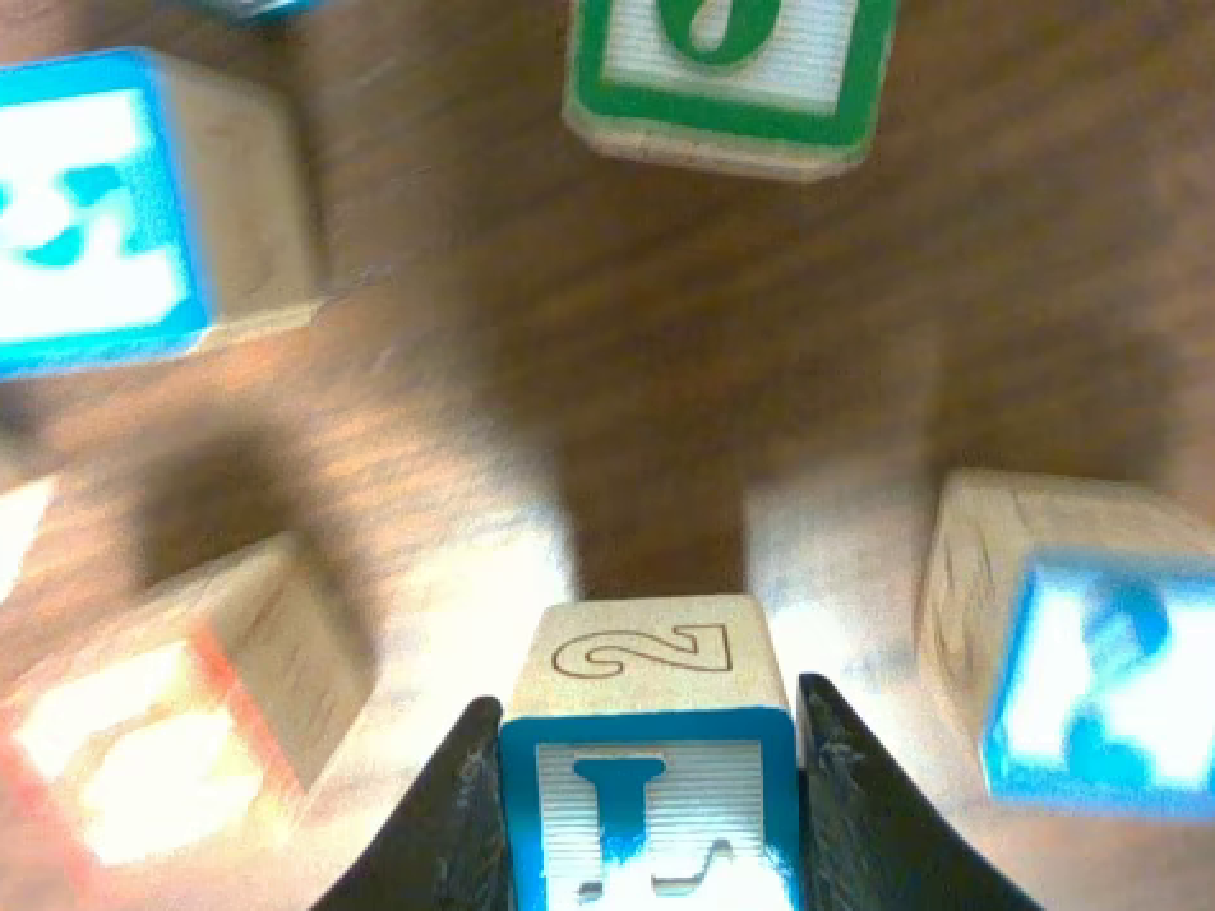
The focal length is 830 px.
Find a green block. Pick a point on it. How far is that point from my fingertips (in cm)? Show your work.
Where the fingertips would meet: pixel (625, 760), depth ≈ 9.5 cm
Green block: pixel (718, 85), depth ≈ 8.0 cm
Forward = object depth - fingertip depth = 8.0 - 9.5 = -1.5 cm
Right of the fingertips ≈ 0.9 cm
Down from the fingertips ≈ -7.1 cm
Distance = sqrt(forward^2 + right^2 + down^2) = sqrt((-1.5)^2 + 0.9^2 + (-7.1)^2) = 7.3 cm
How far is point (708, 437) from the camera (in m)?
0.121
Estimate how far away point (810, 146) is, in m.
0.081
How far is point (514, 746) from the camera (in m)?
0.080
